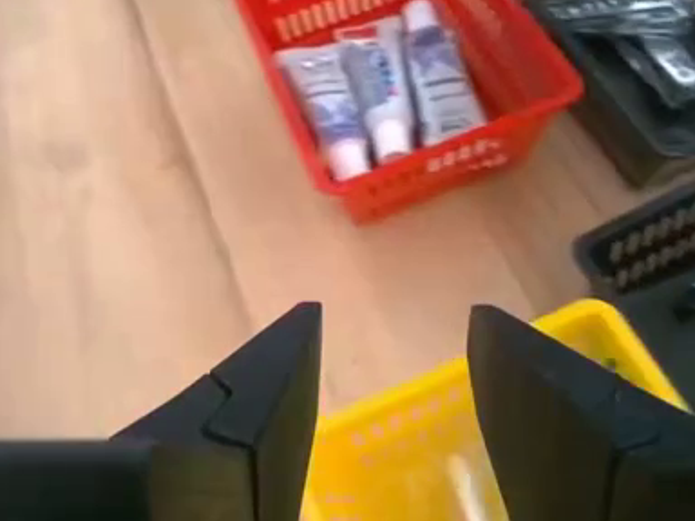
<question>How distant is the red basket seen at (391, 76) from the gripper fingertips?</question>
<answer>About 20.9 centimetres from the red basket seen at (391, 76).</answer>
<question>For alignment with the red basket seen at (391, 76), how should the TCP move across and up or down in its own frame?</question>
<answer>Aligning the claw with the red basket seen at (391, 76) in the tool frame takes 0.9 centimetres right and 2.0 centimetres up.</answer>
